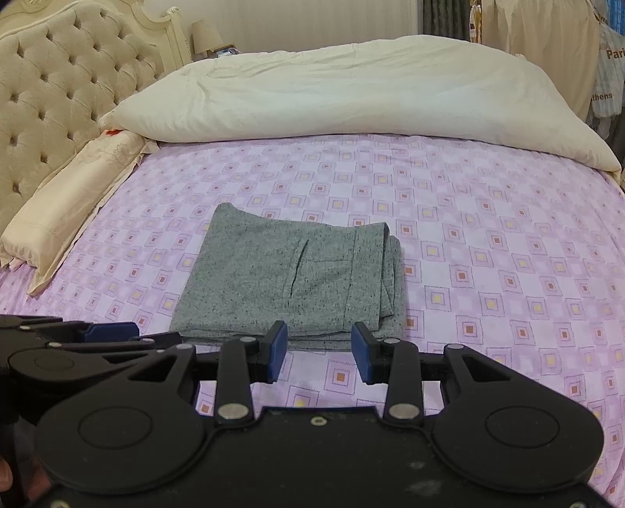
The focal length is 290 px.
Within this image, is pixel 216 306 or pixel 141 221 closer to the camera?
pixel 216 306

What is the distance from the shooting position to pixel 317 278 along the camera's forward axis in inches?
14.23

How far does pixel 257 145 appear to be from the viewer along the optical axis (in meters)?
0.70

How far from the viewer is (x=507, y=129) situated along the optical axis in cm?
59.9

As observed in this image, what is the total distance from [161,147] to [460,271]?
0.93 m

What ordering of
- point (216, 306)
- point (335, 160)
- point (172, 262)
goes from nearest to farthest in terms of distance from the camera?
1. point (216, 306)
2. point (172, 262)
3. point (335, 160)

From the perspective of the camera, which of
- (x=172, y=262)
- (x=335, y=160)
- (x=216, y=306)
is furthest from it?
(x=335, y=160)

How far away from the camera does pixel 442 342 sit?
0.32 m

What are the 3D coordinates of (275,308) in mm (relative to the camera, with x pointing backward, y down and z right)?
(-346, 63, -55)

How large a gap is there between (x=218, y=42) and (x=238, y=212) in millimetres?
1637

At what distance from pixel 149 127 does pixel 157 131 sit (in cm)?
3.8

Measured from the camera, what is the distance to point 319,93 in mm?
738

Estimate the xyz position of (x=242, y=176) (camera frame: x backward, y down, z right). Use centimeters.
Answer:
(-61.3, -17.8, -17.2)

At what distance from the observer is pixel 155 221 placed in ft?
1.81

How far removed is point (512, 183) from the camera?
0.51m

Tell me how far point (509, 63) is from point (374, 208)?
953 millimetres

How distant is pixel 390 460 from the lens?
4.3cm

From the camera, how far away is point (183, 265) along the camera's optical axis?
455mm

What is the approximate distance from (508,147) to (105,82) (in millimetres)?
1476

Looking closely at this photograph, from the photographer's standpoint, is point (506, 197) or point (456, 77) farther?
point (456, 77)

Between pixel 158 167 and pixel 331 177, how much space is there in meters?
0.53

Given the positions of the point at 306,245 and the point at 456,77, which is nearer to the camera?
the point at 306,245

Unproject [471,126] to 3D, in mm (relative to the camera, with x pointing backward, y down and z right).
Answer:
(-617, -333, 385)
